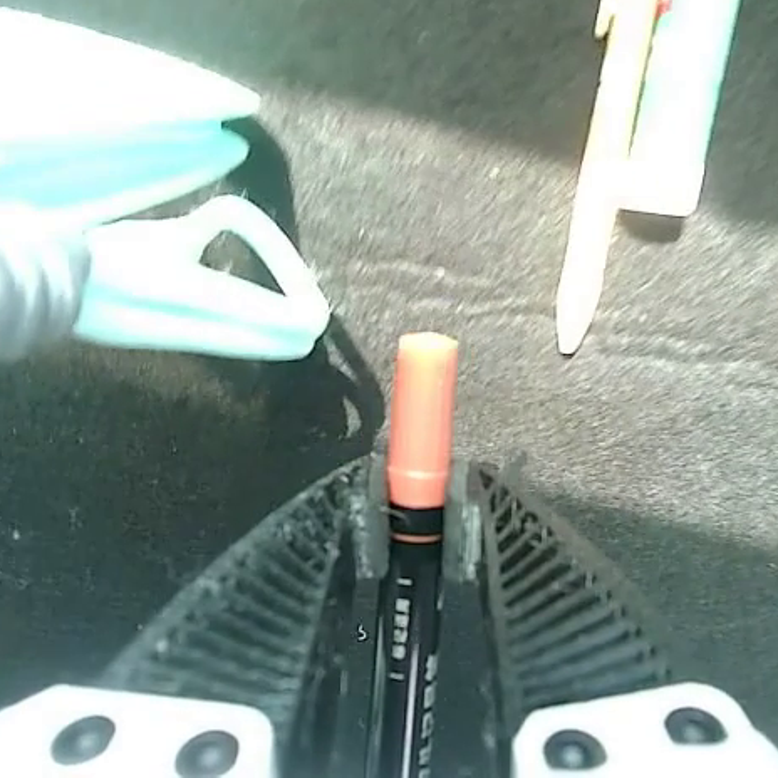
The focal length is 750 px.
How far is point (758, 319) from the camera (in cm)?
23.1
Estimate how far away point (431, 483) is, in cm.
13.4
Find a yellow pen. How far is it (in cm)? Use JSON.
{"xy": [599, 193], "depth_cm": 22.3}
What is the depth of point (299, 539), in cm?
11.4
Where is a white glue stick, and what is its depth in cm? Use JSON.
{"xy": [688, 91], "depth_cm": 21.3}
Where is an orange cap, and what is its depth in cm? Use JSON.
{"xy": [423, 413], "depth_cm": 13.3}
